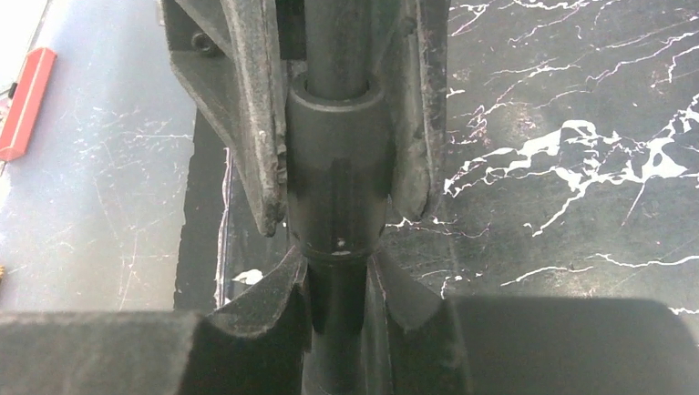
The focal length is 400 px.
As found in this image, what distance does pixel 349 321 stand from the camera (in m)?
0.121

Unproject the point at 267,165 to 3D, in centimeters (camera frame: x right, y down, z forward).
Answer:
(-1.5, -0.6, 7.3)

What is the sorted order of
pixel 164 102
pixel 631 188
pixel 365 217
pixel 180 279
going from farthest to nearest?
pixel 164 102
pixel 180 279
pixel 631 188
pixel 365 217

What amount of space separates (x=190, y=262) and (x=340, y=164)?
32.6 centimetres

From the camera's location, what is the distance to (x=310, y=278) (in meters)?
0.112

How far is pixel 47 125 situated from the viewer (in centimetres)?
59.4

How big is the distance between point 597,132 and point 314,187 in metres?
0.257

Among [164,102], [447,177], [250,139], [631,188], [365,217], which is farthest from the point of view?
[164,102]

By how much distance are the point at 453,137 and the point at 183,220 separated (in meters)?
0.271

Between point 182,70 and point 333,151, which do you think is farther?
point 182,70

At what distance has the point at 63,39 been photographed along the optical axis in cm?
69.8

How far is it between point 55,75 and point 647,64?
0.808m

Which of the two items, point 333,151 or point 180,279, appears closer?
point 333,151

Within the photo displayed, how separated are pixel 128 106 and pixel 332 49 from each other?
539mm

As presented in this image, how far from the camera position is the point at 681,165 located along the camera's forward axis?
9.56 inches

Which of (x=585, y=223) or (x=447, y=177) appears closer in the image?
(x=585, y=223)

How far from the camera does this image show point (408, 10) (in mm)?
83

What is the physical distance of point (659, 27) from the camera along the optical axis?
281 mm

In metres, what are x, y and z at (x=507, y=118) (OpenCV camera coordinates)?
(0.120, -0.060, 0.300)

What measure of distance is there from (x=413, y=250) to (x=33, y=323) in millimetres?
265

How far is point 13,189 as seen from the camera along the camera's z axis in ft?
1.839

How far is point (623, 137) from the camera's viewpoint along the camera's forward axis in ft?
0.859

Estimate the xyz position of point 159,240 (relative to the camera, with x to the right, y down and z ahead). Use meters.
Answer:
(-0.192, 0.044, 0.397)
